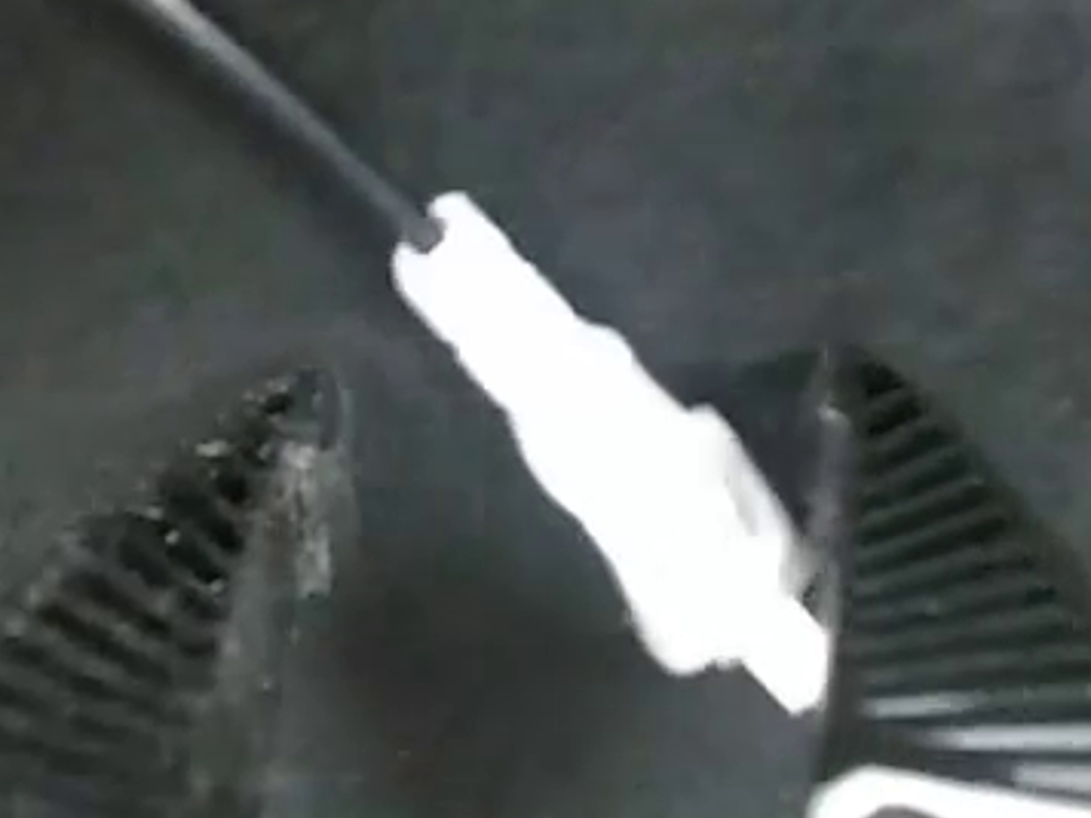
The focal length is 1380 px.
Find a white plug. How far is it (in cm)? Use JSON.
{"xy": [657, 479], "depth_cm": 11.6}
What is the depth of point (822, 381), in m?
0.11
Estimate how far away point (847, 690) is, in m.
0.09
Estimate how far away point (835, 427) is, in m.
0.11
